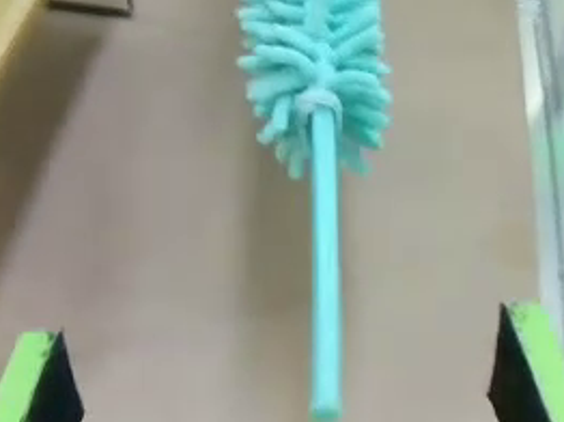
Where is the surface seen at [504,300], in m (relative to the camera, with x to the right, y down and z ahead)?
(0.170, 0.071, 0.583)

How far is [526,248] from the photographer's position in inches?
24.09

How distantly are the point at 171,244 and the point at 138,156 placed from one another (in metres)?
0.093

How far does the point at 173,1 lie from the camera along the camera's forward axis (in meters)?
0.764

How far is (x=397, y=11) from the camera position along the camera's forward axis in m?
0.774

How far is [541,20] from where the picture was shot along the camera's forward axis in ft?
3.285

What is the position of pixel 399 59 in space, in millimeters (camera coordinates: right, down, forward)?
(113, -143, 731)

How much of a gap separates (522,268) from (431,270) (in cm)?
7.4

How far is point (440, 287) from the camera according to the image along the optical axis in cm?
58.6

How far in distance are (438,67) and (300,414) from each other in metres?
0.369

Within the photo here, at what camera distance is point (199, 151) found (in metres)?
0.649

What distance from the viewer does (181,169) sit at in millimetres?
638

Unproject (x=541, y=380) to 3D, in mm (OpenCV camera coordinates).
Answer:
(42, 28, 120)

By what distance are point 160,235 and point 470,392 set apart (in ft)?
0.850

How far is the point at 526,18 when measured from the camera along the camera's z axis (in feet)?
3.303

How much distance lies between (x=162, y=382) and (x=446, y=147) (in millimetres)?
316

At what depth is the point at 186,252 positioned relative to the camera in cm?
59.0
